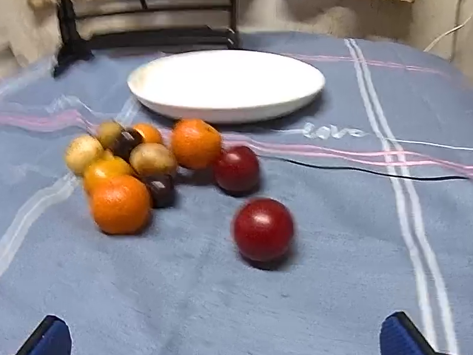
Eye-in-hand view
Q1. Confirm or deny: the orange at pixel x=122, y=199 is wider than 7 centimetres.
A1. Nope

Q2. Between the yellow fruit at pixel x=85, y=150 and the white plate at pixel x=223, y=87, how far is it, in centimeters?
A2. 24.3 centimetres

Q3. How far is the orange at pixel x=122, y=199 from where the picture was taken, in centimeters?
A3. 25.6 centimetres

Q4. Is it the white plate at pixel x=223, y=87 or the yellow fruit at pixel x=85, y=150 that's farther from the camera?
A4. The white plate

